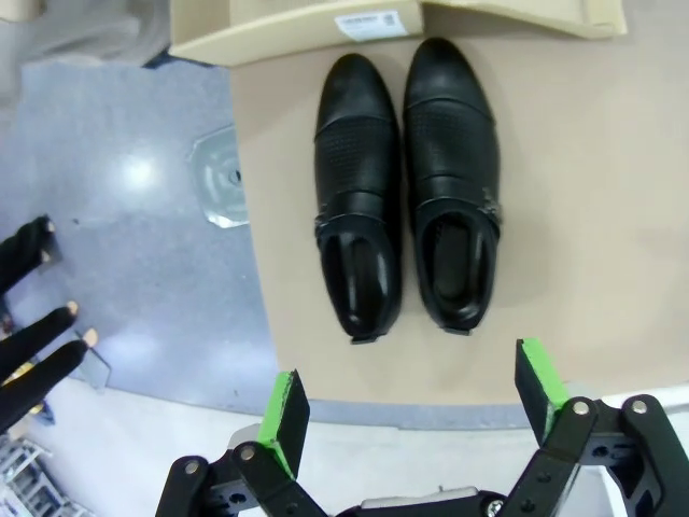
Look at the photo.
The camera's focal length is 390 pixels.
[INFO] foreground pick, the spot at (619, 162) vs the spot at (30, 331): spot at (619, 162)
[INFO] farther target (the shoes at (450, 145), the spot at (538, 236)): spot at (538, 236)
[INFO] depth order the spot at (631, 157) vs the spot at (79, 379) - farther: spot at (79, 379)
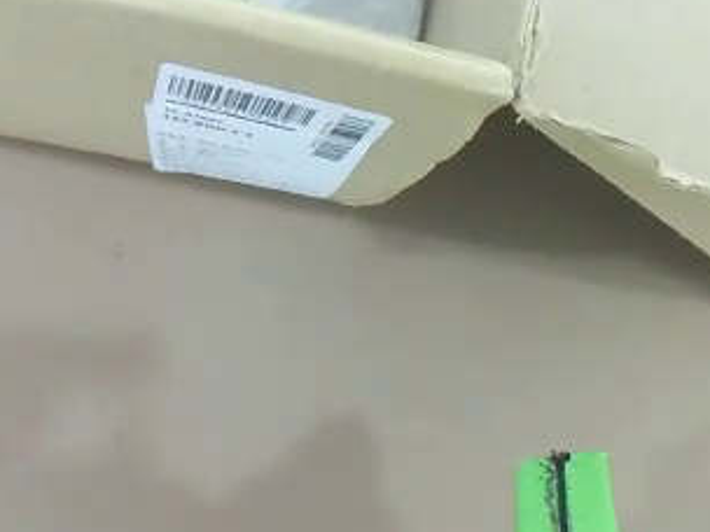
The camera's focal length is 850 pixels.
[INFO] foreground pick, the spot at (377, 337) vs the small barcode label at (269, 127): small barcode label at (269, 127)
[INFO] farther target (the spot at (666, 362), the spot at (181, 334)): spot at (666, 362)
